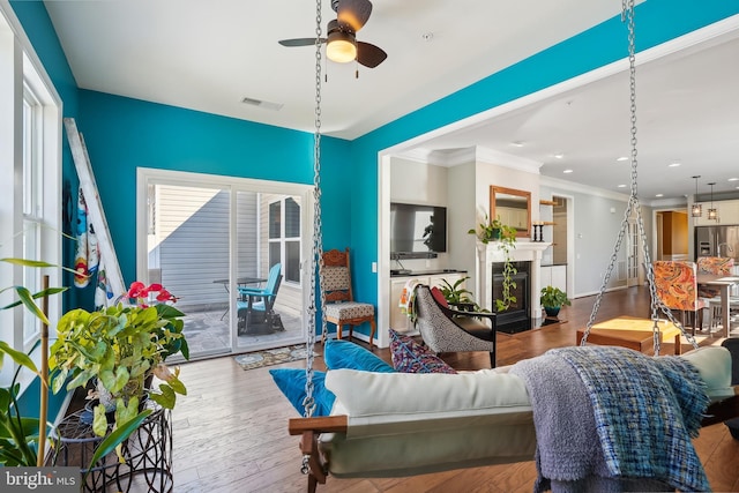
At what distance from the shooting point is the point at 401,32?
7.81 feet

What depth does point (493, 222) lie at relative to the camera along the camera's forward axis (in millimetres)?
4969

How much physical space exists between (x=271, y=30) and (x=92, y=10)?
1.12 metres

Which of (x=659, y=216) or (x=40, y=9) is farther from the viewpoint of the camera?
(x=659, y=216)

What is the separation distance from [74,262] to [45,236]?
1.71 ft

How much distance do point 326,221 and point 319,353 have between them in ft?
5.71

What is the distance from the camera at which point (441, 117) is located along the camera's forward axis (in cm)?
339

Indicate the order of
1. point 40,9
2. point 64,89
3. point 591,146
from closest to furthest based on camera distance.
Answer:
point 40,9, point 64,89, point 591,146

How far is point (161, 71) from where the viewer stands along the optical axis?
2.89 metres

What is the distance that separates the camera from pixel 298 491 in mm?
1785

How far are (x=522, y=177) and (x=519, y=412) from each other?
18.0 ft

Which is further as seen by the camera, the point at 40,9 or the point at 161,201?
the point at 161,201

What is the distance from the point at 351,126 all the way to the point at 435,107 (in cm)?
121

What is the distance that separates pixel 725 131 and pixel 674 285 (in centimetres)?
204

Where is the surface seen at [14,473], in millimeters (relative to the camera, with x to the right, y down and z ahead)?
(-943, 604, 896)

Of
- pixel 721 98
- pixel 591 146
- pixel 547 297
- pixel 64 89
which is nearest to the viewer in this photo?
pixel 64 89

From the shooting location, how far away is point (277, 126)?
13.8ft

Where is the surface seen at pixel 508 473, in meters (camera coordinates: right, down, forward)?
(0.80, 1.30, 1.93)

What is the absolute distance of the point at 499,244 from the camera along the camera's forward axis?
5.09 m

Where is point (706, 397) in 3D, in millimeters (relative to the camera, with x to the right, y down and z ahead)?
(875, 393, 877)

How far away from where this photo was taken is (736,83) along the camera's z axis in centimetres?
303

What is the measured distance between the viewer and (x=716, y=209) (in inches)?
325

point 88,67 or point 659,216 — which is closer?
point 88,67
